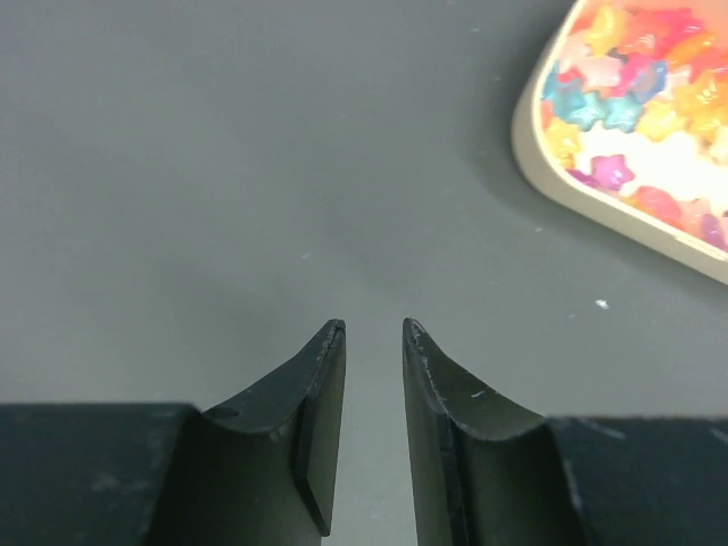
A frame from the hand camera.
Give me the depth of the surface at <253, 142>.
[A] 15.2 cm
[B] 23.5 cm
B
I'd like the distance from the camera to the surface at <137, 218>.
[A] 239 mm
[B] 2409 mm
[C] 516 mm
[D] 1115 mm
A
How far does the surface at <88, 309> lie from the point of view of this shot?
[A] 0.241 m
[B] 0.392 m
A
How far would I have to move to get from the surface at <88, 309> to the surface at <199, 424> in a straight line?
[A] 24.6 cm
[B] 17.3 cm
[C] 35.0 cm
A
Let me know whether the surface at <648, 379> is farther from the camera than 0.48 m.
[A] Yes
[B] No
B
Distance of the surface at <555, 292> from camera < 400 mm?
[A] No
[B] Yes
B
